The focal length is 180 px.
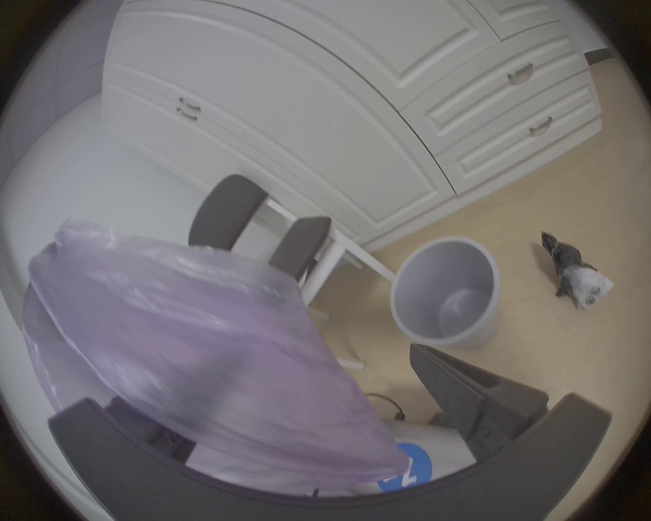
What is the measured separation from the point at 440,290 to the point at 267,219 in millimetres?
805

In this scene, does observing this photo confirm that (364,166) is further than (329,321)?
No

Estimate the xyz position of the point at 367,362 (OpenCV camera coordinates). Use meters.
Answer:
(0.160, 0.384, 0.601)

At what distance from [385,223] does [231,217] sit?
64.5 centimetres

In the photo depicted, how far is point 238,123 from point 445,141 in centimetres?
67.7

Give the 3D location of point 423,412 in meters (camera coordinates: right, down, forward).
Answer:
(0.273, 0.418, 0.352)

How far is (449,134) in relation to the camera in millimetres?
383

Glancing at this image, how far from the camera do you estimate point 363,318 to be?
73.8cm

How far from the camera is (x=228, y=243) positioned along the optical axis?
662 mm

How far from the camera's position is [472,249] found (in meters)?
0.287

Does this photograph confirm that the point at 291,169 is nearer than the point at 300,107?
No

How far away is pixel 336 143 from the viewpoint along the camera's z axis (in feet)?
1.634

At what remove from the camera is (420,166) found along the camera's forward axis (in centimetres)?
49.5

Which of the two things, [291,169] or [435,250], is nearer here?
[435,250]

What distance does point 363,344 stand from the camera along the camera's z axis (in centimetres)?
66.5

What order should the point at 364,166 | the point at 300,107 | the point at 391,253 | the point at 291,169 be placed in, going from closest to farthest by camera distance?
the point at 300,107 < the point at 364,166 < the point at 291,169 < the point at 391,253

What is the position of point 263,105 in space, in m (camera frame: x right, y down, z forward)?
(-0.192, -0.484, 0.421)

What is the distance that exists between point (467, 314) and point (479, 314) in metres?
0.039

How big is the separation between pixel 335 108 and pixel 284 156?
24.5cm

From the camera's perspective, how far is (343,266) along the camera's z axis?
42.60 inches

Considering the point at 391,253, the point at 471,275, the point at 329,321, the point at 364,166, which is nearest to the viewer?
the point at 471,275

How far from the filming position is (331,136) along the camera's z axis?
1.587 feet

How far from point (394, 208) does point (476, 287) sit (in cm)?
41.7
